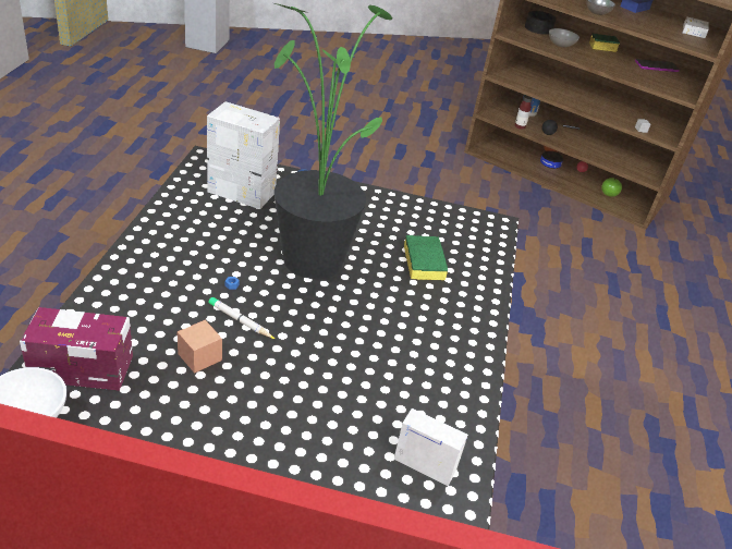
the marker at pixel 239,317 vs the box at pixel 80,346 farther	the marker
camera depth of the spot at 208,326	1071 millimeters
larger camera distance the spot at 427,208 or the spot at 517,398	the spot at 517,398
